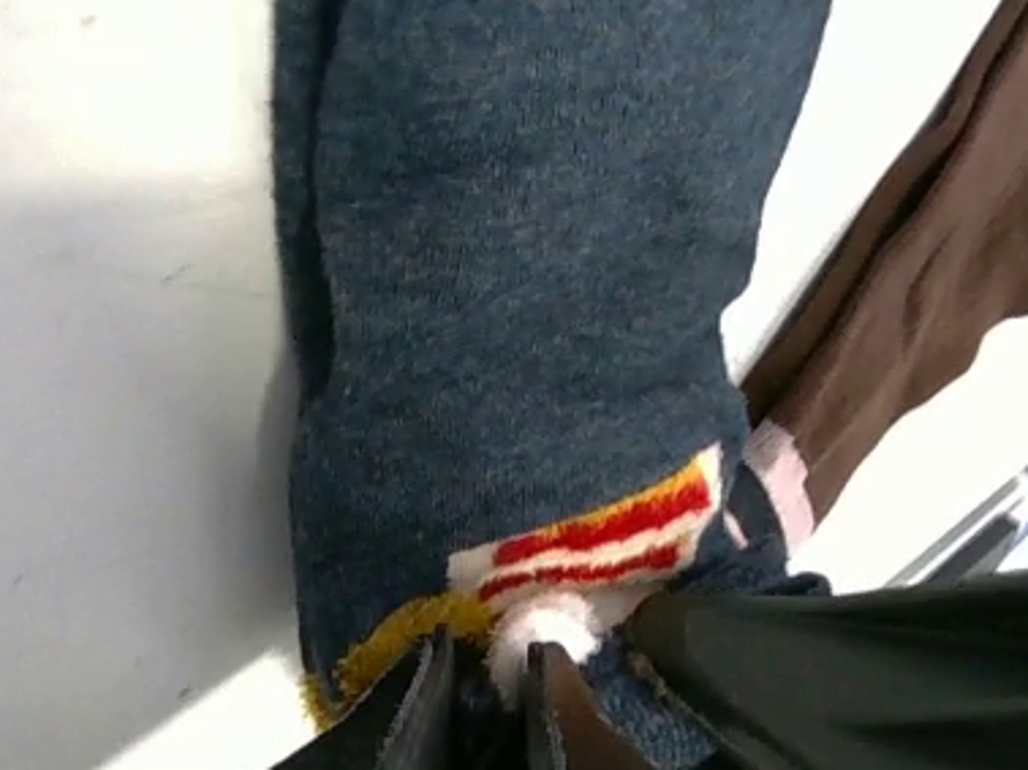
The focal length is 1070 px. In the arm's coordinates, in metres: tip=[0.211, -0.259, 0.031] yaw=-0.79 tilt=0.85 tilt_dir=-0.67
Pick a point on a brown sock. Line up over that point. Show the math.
Brown sock: at (950, 251)
Going straight down, the gripper lands at: (489, 658)
Error right in the image ≈ 0.163 m
Error up in the image ≈ -0.011 m, ignoring height (the point only appears above the landing spot because of the viewpoint)
Image right, in the arm's axes = (cos(yaw), sin(yaw)) = (cos(-0.79), sin(-0.79)) = (0.704, -0.710)
Image up, in the arm's axes = (-sin(yaw), cos(yaw)) = (0.710, 0.704)
Move = error right × image right + error up × image up = 0.163 × (0.704, -0.710) + (-0.011) × (0.710, 0.704) = (0.107, -0.123) m
Goal = tip + move = (0.211, -0.259) + (0.107, -0.123) = (0.318, -0.382) m
Distance to move = √(0.107² + (-0.123)²) = 0.163 m
Lined up before moving (within 0.02 m)? 0.163 ≥ 0.02, so no
